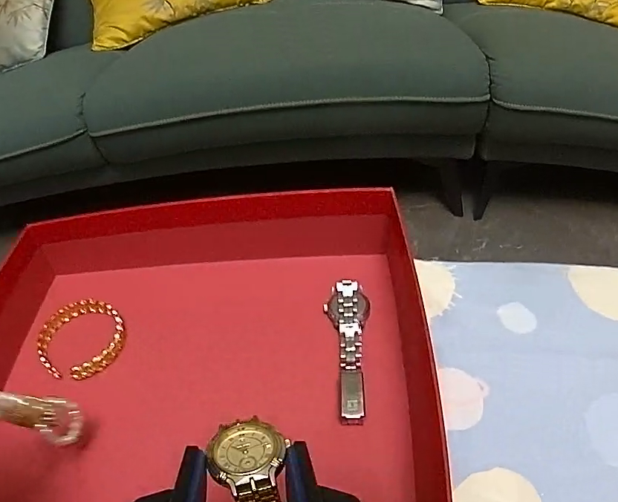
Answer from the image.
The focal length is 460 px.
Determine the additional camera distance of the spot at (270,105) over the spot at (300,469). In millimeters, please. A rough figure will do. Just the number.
616
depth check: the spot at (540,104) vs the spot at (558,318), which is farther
spot at (540,104)
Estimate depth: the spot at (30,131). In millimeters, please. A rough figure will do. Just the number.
738
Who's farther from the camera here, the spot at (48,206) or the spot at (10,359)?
spot at (48,206)
